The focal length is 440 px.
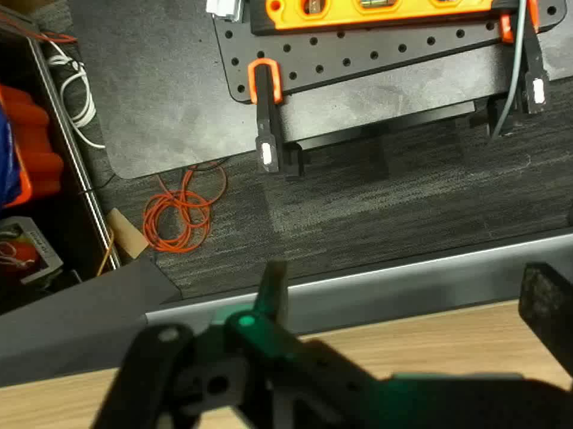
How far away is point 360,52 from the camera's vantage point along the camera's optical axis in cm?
38.0

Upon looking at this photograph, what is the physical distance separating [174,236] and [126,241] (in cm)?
17.6

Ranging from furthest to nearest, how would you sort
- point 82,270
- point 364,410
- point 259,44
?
point 82,270 > point 259,44 > point 364,410

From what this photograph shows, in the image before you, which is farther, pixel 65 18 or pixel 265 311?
pixel 65 18

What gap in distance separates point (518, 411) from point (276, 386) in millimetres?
49

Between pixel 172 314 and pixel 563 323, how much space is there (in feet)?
4.329

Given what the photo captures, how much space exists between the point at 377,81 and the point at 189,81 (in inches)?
7.07

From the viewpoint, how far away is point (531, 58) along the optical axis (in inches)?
13.44

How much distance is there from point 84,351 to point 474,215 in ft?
3.777

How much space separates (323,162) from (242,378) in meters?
1.347

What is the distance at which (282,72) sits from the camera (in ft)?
1.301

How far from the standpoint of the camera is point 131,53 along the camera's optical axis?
1.442 feet

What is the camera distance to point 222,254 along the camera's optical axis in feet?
5.092

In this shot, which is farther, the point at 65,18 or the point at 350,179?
the point at 65,18

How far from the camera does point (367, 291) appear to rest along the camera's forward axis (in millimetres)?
1134

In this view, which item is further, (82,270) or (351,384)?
(82,270)

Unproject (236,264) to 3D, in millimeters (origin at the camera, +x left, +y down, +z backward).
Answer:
(171, 174, -1544)

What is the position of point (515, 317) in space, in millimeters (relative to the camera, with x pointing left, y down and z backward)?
(-195, 88, -358)

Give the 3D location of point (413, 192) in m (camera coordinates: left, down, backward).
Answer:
(-0.411, -0.070, -1.381)

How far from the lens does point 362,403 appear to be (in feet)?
0.257

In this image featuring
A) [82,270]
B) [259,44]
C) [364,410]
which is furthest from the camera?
[82,270]

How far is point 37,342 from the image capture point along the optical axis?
1.009 metres

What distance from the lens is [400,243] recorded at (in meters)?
1.406
